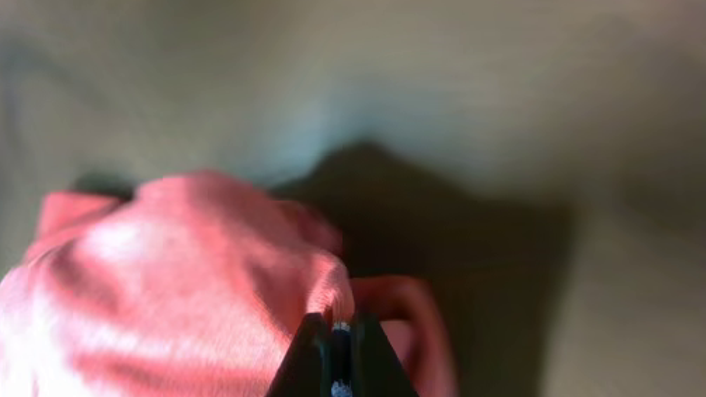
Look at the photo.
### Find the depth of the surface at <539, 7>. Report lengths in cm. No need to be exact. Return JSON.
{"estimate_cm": 16}

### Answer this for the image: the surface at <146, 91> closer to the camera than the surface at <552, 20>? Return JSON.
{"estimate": false}

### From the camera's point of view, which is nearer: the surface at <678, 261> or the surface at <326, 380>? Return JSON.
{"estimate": "surface at <326, 380>"}

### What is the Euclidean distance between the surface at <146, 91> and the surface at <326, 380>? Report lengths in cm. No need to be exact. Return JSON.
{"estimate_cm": 19}

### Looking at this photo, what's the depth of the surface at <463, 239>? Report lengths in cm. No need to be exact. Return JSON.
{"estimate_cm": 18}

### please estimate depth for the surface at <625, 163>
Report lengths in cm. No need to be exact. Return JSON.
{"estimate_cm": 16}

